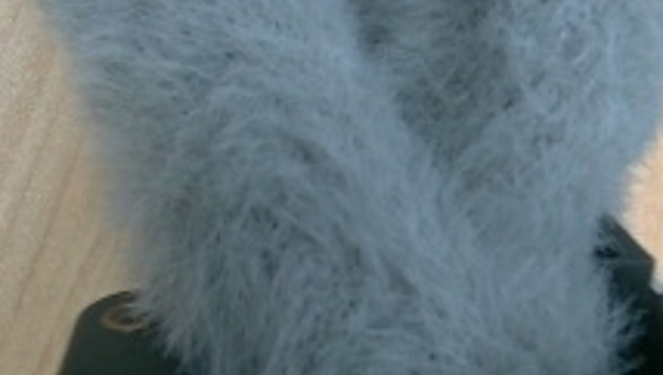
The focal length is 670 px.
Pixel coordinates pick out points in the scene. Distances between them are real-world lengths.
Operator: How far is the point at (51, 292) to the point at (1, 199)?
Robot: 16 mm.
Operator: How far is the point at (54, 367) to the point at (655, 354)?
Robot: 82 mm.
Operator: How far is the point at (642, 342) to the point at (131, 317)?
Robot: 59 mm.
